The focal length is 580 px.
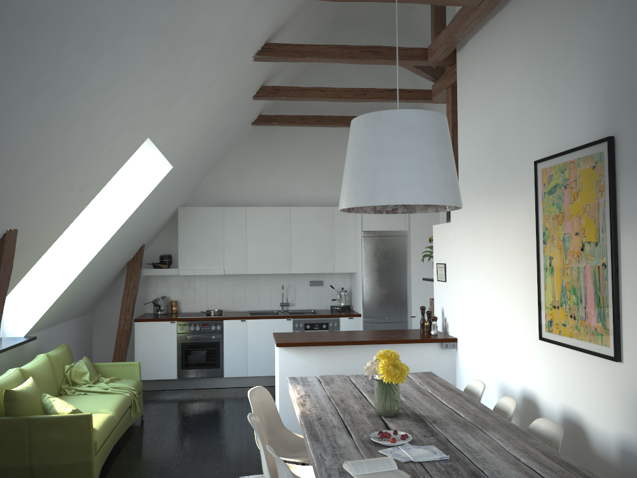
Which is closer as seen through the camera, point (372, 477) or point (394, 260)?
point (372, 477)

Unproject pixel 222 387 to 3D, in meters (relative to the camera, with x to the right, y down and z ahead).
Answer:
(-1.24, 1.91, 7.44)

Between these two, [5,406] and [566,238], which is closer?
[566,238]

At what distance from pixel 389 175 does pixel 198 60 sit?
1.80 meters

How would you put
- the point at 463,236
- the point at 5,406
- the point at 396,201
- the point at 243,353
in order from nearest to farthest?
1. the point at 396,201
2. the point at 5,406
3. the point at 463,236
4. the point at 243,353

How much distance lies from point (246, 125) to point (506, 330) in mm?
4591

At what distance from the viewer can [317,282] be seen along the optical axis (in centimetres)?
831

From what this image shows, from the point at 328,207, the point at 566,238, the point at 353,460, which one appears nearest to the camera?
the point at 353,460

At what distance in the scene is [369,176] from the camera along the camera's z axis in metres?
3.03

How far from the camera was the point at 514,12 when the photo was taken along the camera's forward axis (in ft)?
13.8

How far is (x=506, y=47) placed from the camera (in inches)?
171

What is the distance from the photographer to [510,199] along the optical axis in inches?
169

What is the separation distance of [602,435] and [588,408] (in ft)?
0.56

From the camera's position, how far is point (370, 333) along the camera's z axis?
5.75m

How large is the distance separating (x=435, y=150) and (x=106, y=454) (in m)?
3.52

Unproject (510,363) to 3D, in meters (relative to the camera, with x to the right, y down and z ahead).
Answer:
(1.42, 0.92, 4.29)

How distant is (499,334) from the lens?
4.49 meters

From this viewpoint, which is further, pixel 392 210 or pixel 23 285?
pixel 23 285

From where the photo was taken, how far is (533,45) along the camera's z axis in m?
3.93

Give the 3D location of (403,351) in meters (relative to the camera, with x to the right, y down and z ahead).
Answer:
(0.78, 1.04, 5.36)

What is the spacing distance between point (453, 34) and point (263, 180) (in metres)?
4.11

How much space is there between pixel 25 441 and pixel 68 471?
14.3 inches

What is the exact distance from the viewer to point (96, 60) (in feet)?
8.83
